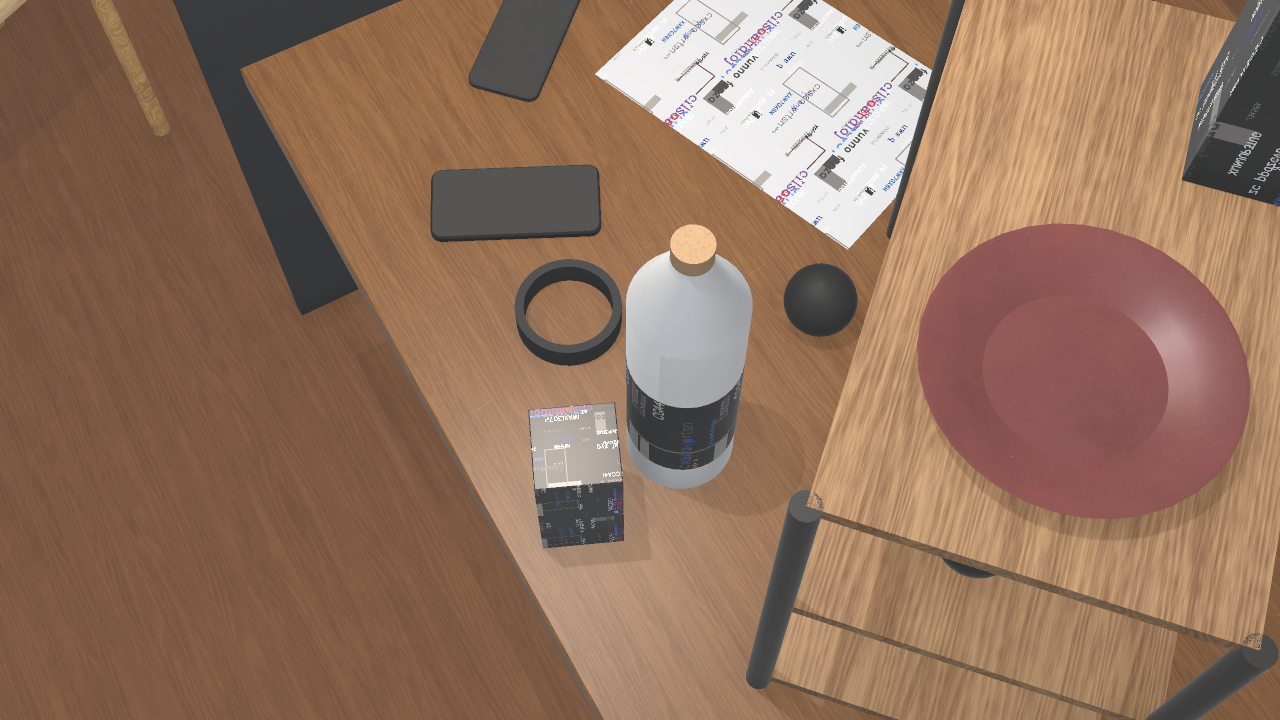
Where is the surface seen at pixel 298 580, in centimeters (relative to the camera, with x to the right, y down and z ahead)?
(-48.0, 31.0, 213.1)

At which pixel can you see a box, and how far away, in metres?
(577, 474), 1.108 metres

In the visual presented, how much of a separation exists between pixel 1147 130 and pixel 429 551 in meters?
1.40

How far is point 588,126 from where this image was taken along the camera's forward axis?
1400 mm

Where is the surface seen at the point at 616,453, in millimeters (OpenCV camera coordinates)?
(-17, 69, 1116)

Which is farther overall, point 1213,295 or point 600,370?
point 600,370

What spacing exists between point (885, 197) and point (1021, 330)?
19.24 inches

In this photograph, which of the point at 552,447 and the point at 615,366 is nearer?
the point at 552,447

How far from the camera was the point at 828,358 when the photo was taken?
1292mm

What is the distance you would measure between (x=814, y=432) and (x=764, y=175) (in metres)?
0.26

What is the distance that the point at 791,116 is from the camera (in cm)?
140.6

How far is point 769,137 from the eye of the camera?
1.40 meters

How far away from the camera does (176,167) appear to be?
2.44 m

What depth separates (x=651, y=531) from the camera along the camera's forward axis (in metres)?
1.22

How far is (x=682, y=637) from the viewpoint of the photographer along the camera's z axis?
1181 mm

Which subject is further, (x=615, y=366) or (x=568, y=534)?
(x=615, y=366)

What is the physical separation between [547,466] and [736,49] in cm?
52.4

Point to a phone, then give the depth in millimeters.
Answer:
[515,203], 1352 millimeters

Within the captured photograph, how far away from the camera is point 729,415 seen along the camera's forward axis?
3.771 feet
